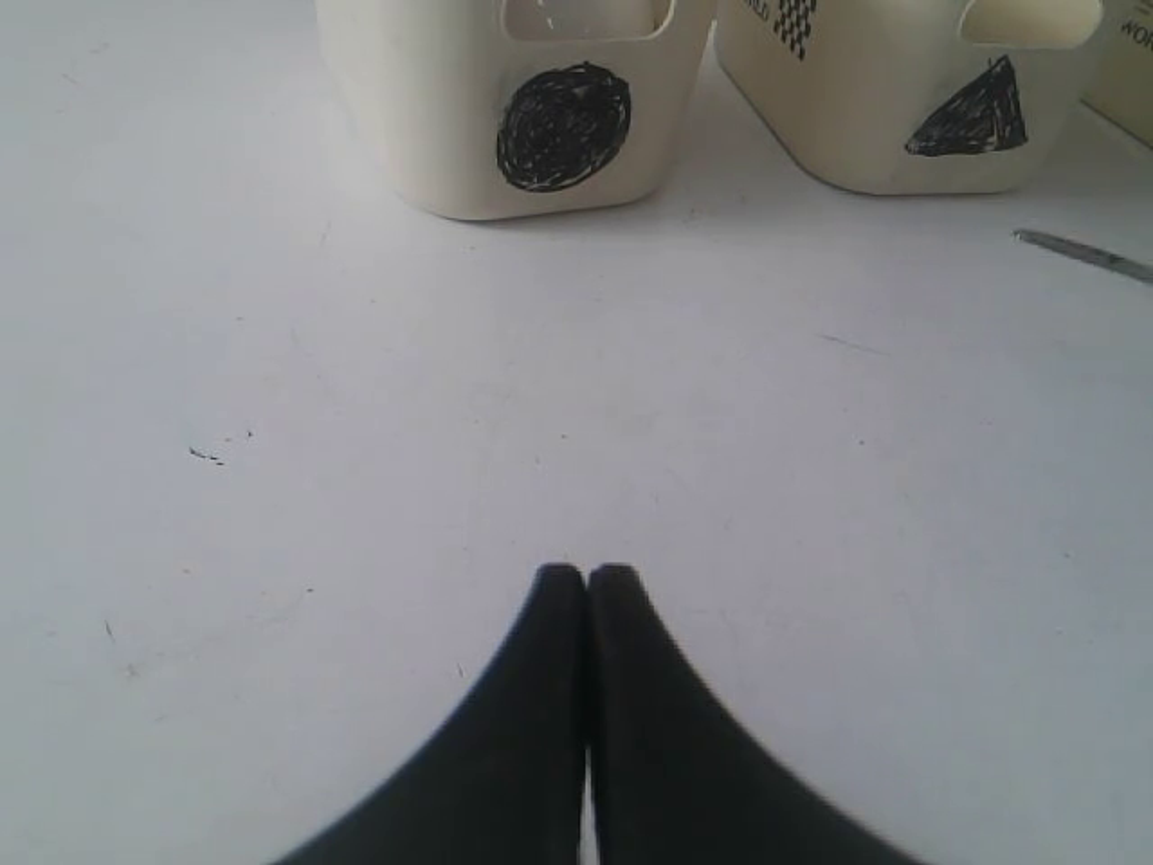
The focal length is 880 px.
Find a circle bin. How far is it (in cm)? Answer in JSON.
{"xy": [490, 121], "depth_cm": 44.1}
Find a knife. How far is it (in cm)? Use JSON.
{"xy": [1067, 247], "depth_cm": 53.7}
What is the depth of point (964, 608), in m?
0.321
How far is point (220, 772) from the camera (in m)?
0.241
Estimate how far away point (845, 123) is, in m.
0.531
